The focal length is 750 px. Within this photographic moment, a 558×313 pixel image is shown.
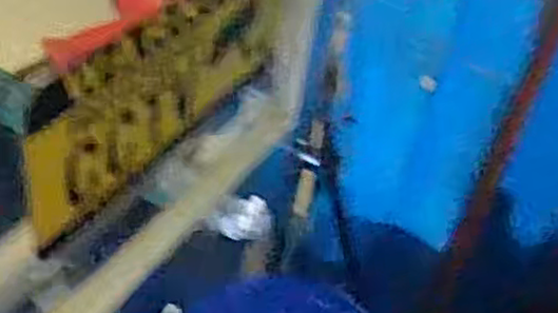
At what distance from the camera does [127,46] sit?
1.094ft

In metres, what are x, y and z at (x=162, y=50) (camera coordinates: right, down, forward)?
(-0.056, -0.052, 0.362)

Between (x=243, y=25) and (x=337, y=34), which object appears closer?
(x=243, y=25)

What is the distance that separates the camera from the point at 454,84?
1.797ft

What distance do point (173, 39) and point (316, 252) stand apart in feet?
1.133

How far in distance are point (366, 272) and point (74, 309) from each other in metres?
0.306

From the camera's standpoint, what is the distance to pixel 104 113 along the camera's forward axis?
13.27 inches

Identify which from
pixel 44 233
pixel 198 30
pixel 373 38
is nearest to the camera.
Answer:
pixel 44 233

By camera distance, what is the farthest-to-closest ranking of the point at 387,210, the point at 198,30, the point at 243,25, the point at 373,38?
the point at 387,210, the point at 373,38, the point at 243,25, the point at 198,30

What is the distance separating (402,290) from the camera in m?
0.638

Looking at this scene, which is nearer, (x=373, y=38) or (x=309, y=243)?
(x=373, y=38)

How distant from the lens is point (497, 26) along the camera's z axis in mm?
519

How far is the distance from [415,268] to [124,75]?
1.180ft

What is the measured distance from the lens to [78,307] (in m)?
0.402

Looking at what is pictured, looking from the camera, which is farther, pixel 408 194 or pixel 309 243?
pixel 309 243

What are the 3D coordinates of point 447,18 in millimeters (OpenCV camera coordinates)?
(108, -90, 524)

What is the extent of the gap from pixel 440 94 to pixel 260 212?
0.161 meters

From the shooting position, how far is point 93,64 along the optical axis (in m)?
0.316

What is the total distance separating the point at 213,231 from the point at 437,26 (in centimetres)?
20.1

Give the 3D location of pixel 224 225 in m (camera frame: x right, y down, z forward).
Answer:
(-0.037, 0.046, 0.507)

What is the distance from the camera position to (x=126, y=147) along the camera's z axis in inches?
14.46

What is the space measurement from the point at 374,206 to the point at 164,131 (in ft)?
0.884

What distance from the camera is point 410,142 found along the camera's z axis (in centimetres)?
58.5
